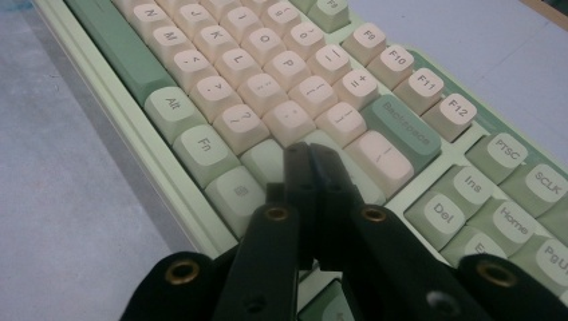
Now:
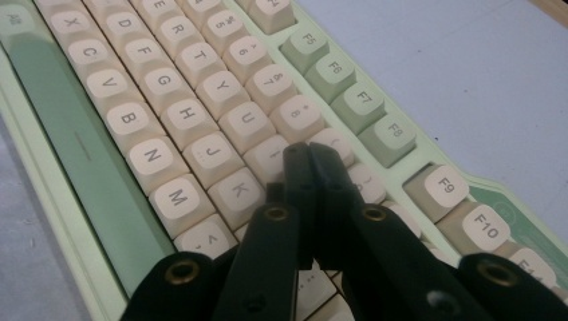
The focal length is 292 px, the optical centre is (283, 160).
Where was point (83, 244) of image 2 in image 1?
[100, 66]
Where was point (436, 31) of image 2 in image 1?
out of view
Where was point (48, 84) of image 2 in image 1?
out of view
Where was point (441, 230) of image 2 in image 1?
[367, 68]
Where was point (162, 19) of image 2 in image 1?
out of view
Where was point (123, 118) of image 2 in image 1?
out of view
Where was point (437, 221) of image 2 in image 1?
[364, 61]
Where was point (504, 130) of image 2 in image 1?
[434, 42]
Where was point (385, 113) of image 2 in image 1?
out of view
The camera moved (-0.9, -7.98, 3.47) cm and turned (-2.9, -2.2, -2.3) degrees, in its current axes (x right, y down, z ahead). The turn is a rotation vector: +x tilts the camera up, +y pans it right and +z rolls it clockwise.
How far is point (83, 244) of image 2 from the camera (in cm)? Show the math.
In image 1: (100, 66)
Lens distortion: small
Corrected for the turn = (100, 66) rotated by (2.9, 2.2, 2.3) degrees = (116, 45)
Disparity in y = 45 − 244 = -199 px
Pixels from centre = 45 − 160 = -115 px
Depth = (focal length × move down − pixels from centre × move ahead) ÷ disparity = (292 × (-7.98) − (-115) × 3.47) ÷ (-199) = (-2330.16 − (-399.05)) ÷ (-199) = -1931.11 ÷ (-199) = 9.7 cm
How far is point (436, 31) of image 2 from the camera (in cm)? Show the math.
In image 1: out of view, so can't triangulate
Depth ≈ 21.7 cm
